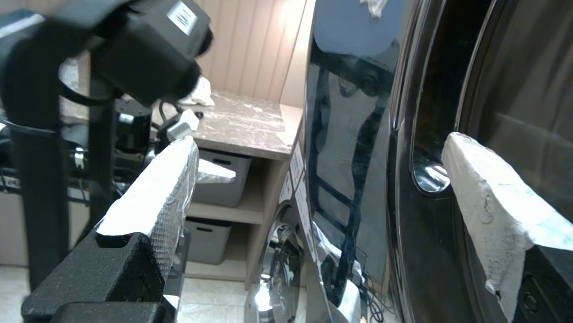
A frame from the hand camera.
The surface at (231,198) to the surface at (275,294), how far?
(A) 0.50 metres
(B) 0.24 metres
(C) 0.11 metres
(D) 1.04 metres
(A) 0.50 metres
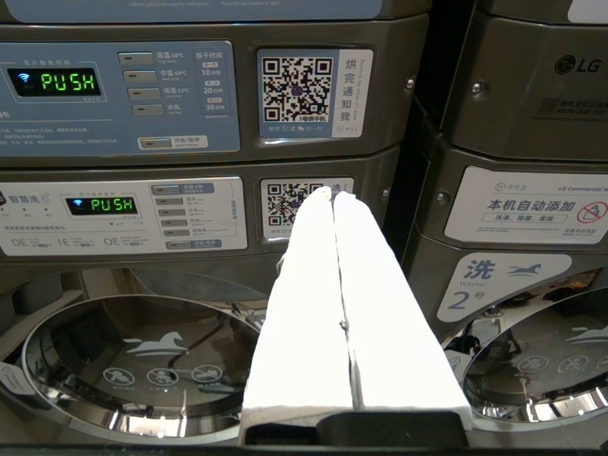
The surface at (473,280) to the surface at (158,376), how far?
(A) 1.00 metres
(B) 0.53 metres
(B) 0.53 metres
